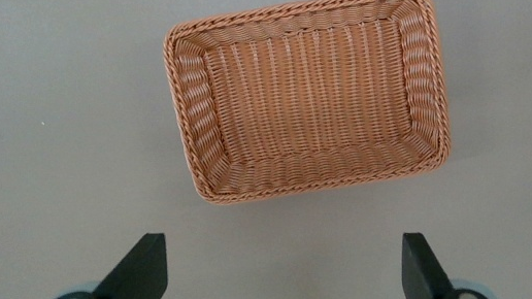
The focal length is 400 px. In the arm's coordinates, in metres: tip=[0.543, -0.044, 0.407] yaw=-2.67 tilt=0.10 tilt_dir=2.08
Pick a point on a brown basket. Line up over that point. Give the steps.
Brown basket: at (318, 94)
Going straight down, the gripper lands at: (302, 81)
Error right in the picture: about 0.022 m
Error up in the picture: about -0.018 m
Picture right, in the arm's axes = (cos(yaw), sin(yaw)) = (cos(-2.67), sin(-2.67)) = (-0.891, -0.454)
Picture up, in the arm's axes = (-sin(yaw), cos(yaw)) = (0.454, -0.891)
Move = error right * picture right + error up * picture up = 0.022 * (-0.891, -0.454) + (-0.018) * (0.454, -0.891) = (-0.028, 0.006) m
New position = tip + move = (0.543, -0.044) + (-0.028, 0.006) = (0.515, -0.038) m
Distance to move = sqrt((-0.028)^2 + 0.006^2) = 0.029 m
Lined up before moving (within 0.02 m)? 0.029 >= 0.02, so no
